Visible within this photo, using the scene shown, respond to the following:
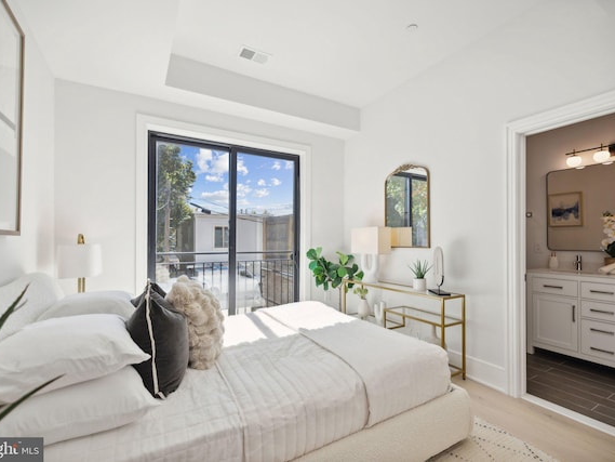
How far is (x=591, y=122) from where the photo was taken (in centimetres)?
315

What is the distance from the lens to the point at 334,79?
11.0 feet

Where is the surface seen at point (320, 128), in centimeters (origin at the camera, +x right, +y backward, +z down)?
(16, -389, -125)

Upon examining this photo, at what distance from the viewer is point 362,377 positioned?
1.51 m

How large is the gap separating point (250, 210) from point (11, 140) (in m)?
2.32

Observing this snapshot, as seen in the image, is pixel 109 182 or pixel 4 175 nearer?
pixel 4 175

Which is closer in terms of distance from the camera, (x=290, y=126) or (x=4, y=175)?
(x=4, y=175)

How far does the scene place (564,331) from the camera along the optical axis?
3.03 metres

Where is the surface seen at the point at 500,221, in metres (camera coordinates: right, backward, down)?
(1.54, -2.51, -0.08)

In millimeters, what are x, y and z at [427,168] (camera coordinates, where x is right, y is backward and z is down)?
(1190, -3139, -620)

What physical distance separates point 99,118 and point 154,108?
47 cm

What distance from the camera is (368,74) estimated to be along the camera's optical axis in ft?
10.7

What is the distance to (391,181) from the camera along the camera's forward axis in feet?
11.7

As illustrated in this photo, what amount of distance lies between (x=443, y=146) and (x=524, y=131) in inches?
27.6

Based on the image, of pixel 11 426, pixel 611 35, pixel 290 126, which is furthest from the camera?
pixel 290 126

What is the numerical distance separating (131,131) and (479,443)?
11.8 ft

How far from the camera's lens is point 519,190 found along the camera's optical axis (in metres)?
2.41

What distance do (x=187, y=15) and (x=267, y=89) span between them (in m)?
1.09

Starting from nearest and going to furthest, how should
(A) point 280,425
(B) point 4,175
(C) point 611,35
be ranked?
(A) point 280,425
(B) point 4,175
(C) point 611,35

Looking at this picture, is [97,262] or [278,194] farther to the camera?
[278,194]

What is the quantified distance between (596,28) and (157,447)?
3.23 metres

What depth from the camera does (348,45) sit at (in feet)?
9.16

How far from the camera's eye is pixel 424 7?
2315mm
